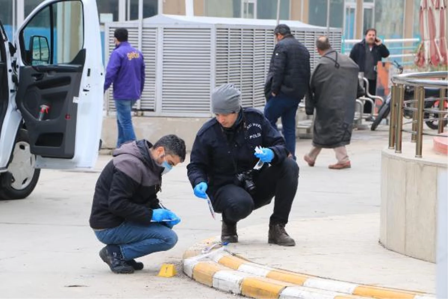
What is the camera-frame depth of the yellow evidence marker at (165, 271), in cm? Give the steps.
Edges: (159, 271), (176, 271)
Real size across the view ≈ 12.3 cm
Apparent size = 176 - 159 = 17 px
Focal length ≈ 1950 px
Depth = focal length × real size / apparent size = 1950 × 12.3 / 17 = 1410.9 cm
